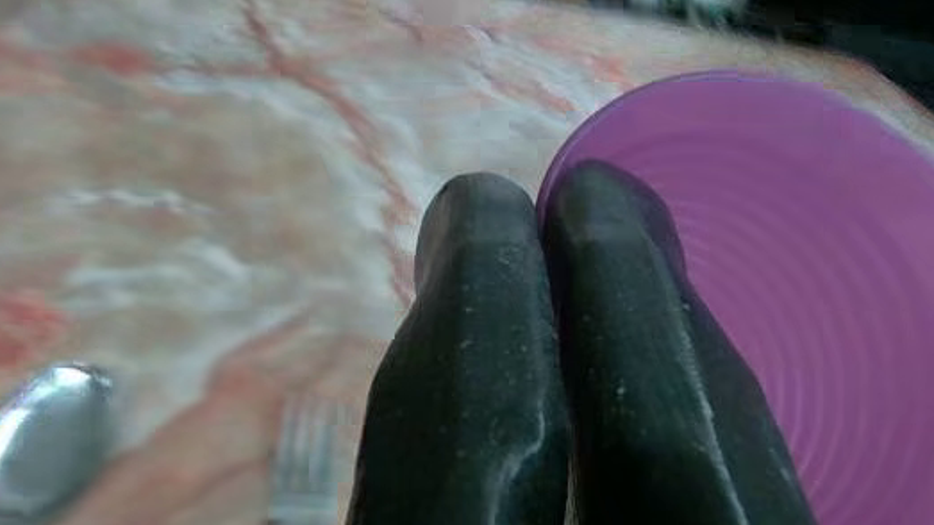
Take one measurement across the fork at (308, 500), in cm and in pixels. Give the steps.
Actual size ≈ 2.4 cm
Endpoints: (270, 497), (335, 503)
Size in the image = √((335 − 270)² + (503 − 497)²) = 65 px
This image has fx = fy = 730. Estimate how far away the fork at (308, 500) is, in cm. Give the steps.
Depth = focal length × actual size / size in the image = 730 × 2.4 / 65 = 27.0 cm
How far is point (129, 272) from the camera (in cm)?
34.1
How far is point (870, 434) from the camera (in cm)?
11.6
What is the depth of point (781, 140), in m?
0.123
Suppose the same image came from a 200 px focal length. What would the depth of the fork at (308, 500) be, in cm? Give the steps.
Depth = focal length × actual size / size in the image = 200 × 2.4 / 65 = 7.4 cm
